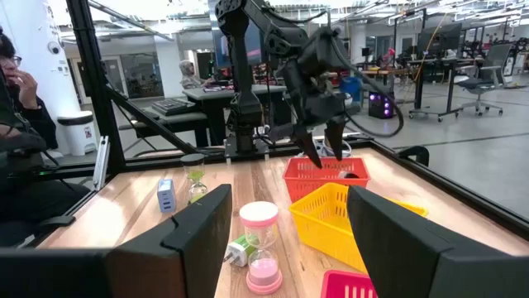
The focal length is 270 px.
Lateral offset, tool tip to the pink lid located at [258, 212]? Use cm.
left 1.9 cm
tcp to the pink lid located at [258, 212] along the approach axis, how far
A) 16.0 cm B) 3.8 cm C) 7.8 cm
A
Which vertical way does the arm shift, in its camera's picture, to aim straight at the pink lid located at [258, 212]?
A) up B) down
B
